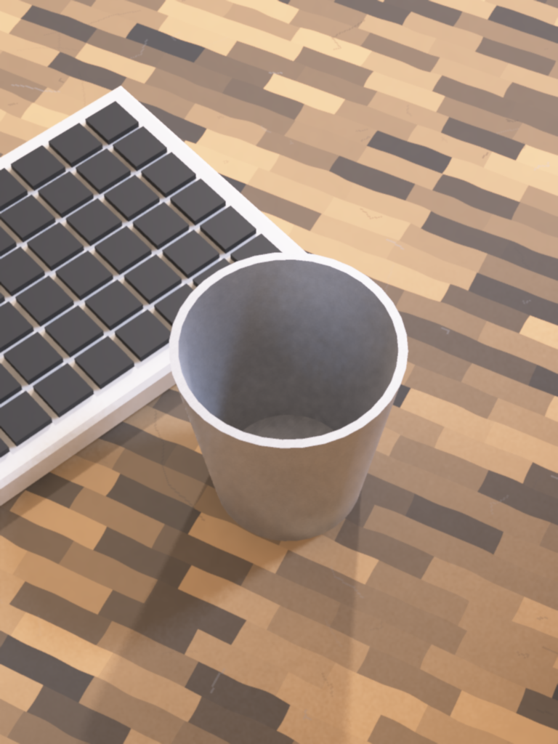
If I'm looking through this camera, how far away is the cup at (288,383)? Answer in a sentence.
The cup at (288,383) sits about 57.7 cm away.

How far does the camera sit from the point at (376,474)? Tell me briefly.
Looks like 58.0 cm.

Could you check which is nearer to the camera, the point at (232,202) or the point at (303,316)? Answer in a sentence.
The point at (303,316) is the nearer one.

